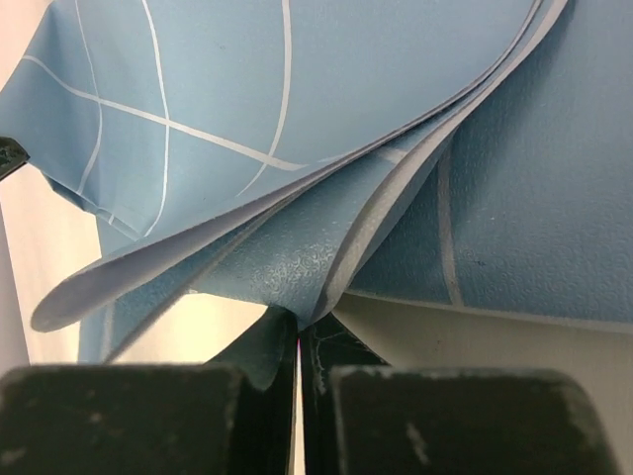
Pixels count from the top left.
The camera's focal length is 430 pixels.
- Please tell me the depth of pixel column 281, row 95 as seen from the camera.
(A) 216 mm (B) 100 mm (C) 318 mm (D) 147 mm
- D
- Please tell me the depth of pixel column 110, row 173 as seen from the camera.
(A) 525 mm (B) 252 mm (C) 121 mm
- B
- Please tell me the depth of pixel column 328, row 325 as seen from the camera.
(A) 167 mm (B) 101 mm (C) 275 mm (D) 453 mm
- B
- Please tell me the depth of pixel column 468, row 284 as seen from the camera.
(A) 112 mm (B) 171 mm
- A
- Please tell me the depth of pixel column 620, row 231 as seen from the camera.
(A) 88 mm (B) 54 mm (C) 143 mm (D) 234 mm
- A
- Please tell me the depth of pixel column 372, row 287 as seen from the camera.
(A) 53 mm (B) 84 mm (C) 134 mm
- C
